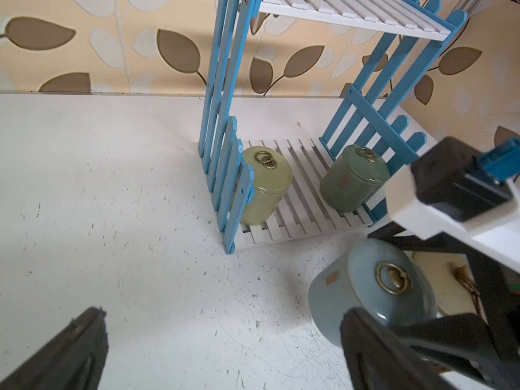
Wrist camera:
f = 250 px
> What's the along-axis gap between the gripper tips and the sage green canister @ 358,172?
28.4 centimeters
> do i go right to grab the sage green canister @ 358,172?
yep
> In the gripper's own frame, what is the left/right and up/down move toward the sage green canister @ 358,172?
right 20.5 centimeters and down 7.6 centimeters
